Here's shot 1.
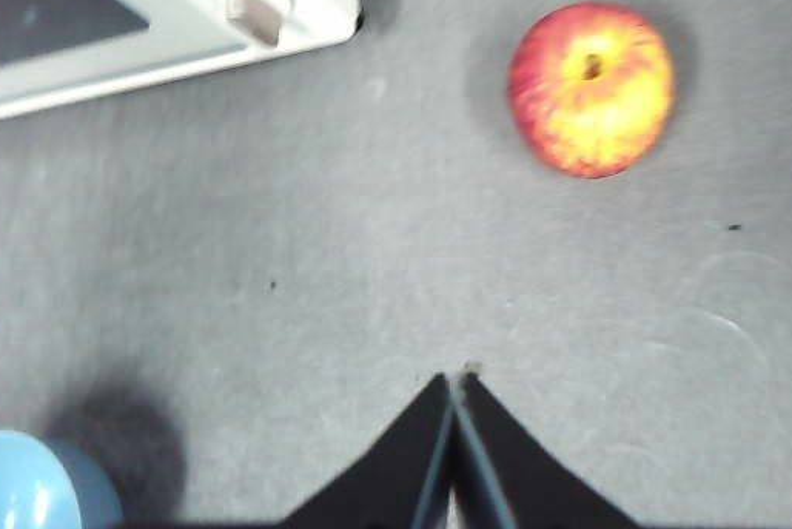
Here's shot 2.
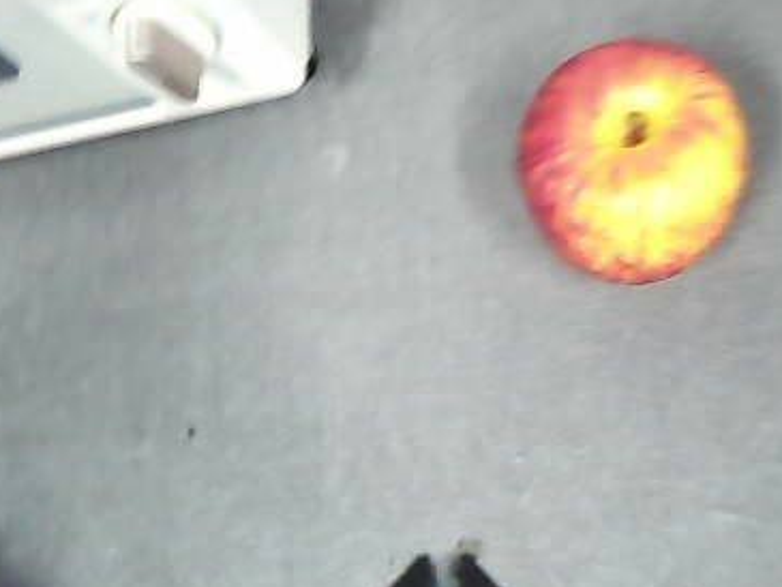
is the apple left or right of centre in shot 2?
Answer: right
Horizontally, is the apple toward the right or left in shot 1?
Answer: right
